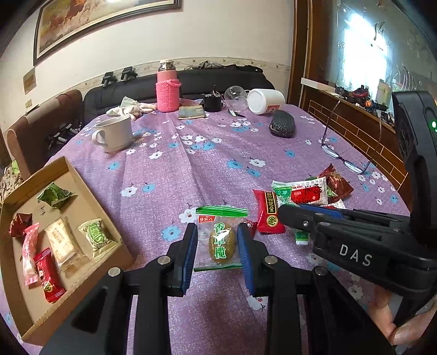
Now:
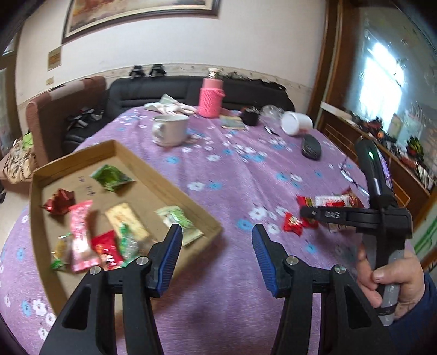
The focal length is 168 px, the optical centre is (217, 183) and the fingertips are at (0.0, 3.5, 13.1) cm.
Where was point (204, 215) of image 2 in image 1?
[111, 229]
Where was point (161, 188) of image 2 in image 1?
[89, 199]
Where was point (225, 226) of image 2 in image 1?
[147, 238]
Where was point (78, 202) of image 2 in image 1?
[33, 223]
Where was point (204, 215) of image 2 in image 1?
[111, 227]
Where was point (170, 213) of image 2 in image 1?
[87, 228]
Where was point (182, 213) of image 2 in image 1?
[98, 227]
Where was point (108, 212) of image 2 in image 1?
[47, 230]
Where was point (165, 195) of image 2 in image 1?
[93, 207]
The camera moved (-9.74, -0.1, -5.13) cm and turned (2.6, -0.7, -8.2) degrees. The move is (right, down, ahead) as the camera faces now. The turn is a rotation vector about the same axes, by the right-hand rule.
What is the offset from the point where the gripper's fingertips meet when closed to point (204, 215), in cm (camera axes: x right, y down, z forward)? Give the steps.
In image 1: (111, 229)
Lens distortion: too large to triangulate
Estimated depth ≈ 19.6 cm
Right of the camera = (x − centre x) × depth / focal length = (204 − 217) × 19.6 / 168 = -1.5 cm
Down from the camera = (y − centre y) × depth / focal length = (215 − 183) × 19.6 / 168 = 3.7 cm
Offset = (right, down, depth) − fingertips = (-1.5, 3.7, 19.6) − (0.0, 3.5, 13.1) = (-1.5, 0.2, 6.5) cm
Between the fingers? no
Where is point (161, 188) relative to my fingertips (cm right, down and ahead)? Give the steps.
In image 1: (89, 199)
Lens distortion: too large to triangulate
Estimated depth ≈ 23.9 cm
Right of the camera ≈ -8.2 cm
Down from the camera ≈ 0.7 cm
Offset = (right, down, depth) − fingertips = (-8.2, 0.7, 23.9) − (0.0, 3.5, 13.1) = (-8.2, -2.8, 10.8) cm
Between the fingers? no
